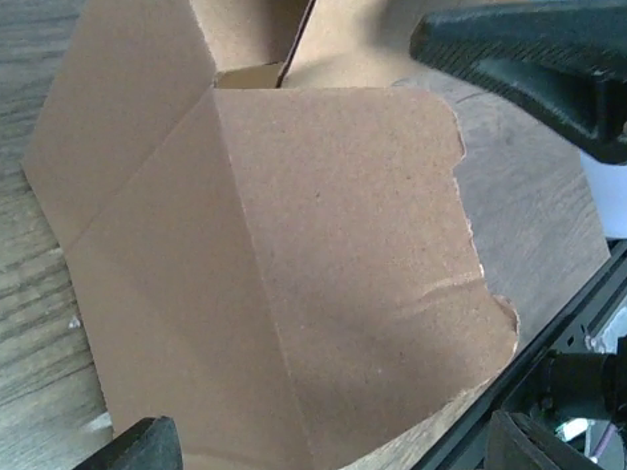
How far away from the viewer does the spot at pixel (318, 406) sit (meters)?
0.116
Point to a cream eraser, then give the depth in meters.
no cream eraser in view
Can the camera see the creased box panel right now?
yes
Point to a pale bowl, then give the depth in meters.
no pale bowl in this image
